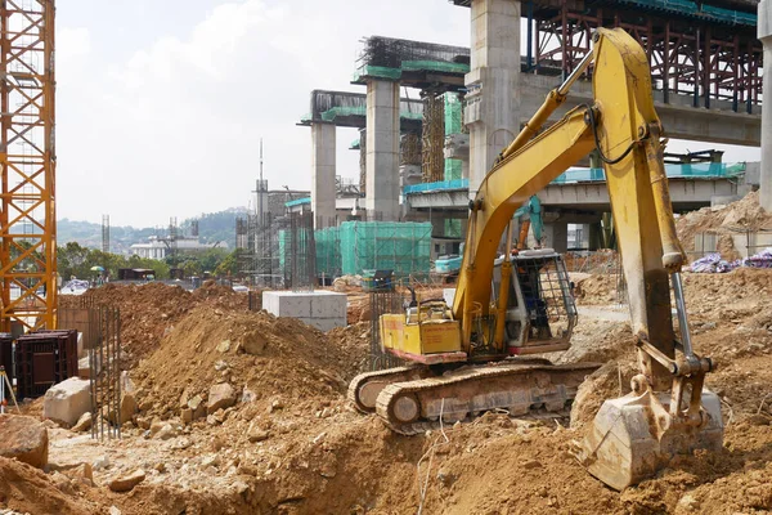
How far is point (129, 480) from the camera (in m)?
7.047
